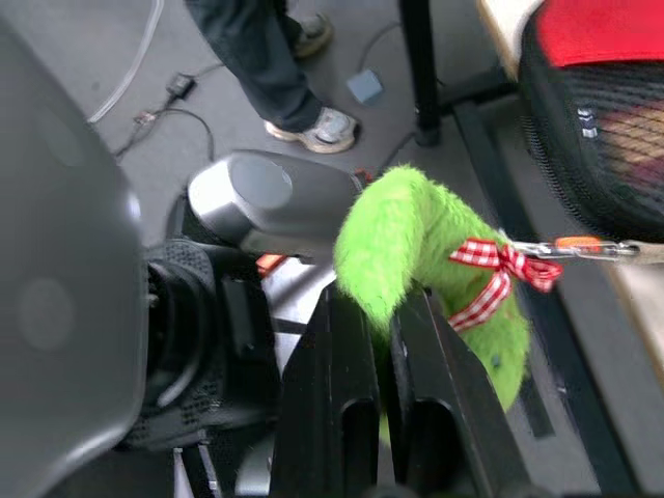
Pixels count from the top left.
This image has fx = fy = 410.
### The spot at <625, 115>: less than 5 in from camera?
no

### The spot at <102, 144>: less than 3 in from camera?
no

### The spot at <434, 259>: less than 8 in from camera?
yes

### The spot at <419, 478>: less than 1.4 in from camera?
no

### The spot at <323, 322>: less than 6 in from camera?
yes

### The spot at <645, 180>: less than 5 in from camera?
no

